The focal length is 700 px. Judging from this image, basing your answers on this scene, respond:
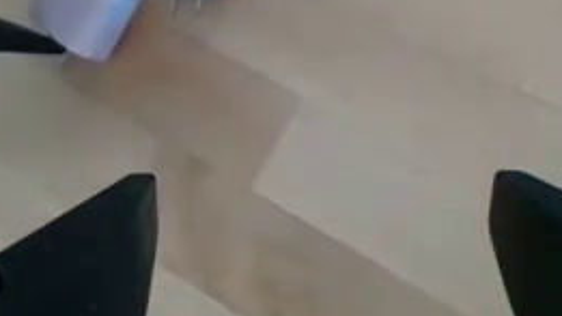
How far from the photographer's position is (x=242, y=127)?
1.036ft

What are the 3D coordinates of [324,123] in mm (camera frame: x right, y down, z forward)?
(19, -16, 310)

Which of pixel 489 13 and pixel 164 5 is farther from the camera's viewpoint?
pixel 164 5

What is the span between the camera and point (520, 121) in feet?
0.971

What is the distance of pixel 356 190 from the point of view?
30.3 cm

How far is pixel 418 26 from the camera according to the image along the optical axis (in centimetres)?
30.9

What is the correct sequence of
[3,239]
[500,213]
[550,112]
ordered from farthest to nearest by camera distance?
[3,239] → [550,112] → [500,213]

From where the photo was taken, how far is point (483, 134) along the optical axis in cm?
29.8

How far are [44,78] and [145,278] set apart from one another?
26.0cm

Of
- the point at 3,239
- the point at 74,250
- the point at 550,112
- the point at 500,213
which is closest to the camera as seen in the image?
the point at 74,250

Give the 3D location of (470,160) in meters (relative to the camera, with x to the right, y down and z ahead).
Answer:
(0.079, 0.000, 0.297)

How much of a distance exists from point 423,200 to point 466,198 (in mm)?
18

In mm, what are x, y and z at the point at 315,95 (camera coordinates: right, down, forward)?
(15, -28, 313)

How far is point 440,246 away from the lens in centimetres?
29.4

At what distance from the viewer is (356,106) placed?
1.012 feet

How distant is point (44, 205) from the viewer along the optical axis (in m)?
0.325

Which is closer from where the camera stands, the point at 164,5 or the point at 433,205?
the point at 433,205

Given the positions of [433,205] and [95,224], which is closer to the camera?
[95,224]

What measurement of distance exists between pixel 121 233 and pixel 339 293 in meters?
0.219

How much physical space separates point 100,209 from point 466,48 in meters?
0.244

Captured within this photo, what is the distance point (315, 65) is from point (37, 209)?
145 mm

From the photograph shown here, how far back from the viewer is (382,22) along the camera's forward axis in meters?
0.313

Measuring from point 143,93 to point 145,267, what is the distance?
0.771 feet
